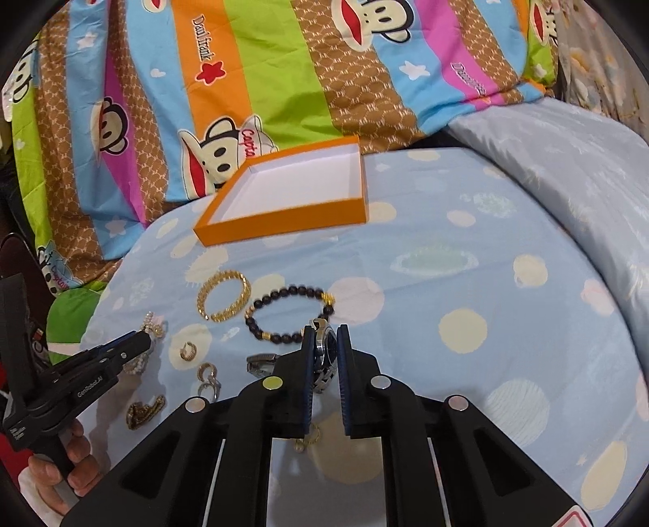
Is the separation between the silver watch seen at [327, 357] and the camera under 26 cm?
Yes
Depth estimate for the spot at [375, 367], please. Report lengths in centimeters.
8.8 cm
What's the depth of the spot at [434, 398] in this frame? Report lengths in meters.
0.127 m
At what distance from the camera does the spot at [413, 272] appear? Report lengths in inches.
7.7 in
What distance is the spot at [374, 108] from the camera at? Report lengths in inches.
15.1 in
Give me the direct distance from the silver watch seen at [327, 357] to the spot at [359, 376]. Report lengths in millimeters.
45 mm
